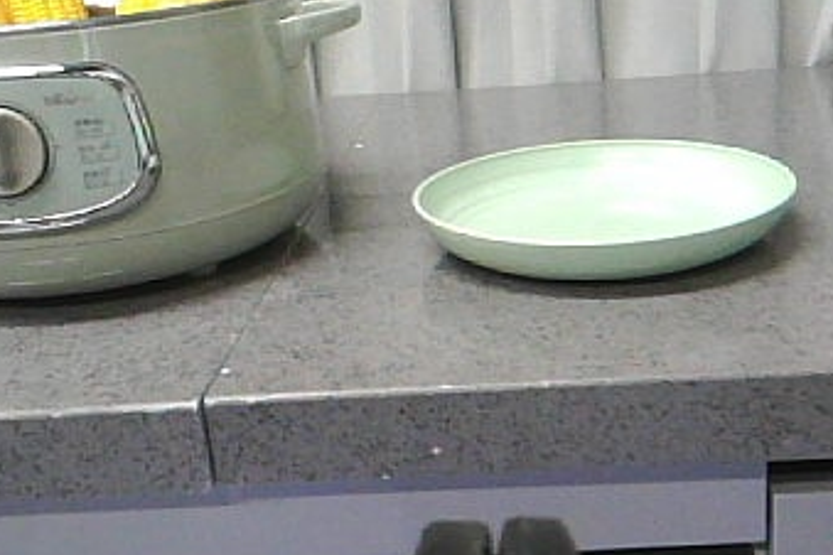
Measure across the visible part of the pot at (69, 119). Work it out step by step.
Physical span ≈ 12.3 cm
Edge pixels: (59, 23), (88, 292)
Apparent span = √((88 - 59)² + (292 - 23)²) = 271 px
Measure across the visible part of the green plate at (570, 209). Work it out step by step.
Physical span ≈ 18.8 cm
Edge pixels: (416, 209), (787, 209)
Apparent span = 787 - 416 = 371 px
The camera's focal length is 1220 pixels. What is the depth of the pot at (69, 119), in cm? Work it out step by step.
Distance = focal length · physical span / apparent span = 1220 · 12.3 / 271 = 55.4 cm
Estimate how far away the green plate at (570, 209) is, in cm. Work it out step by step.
Distance = focal length · physical span / apparent span = 1220 · 18.8 / 371 = 61.8 cm
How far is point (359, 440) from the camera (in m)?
0.483
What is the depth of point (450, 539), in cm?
11.5
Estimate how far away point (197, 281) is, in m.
0.614
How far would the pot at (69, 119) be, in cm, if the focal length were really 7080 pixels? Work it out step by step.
Distance = focal length · physical span / apparent span = 7080 · 12.3 / 271 = 321.3 cm
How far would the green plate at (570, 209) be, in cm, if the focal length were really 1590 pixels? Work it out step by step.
Distance = focal length · physical span / apparent span = 1590 · 18.8 / 371 = 80.6 cm
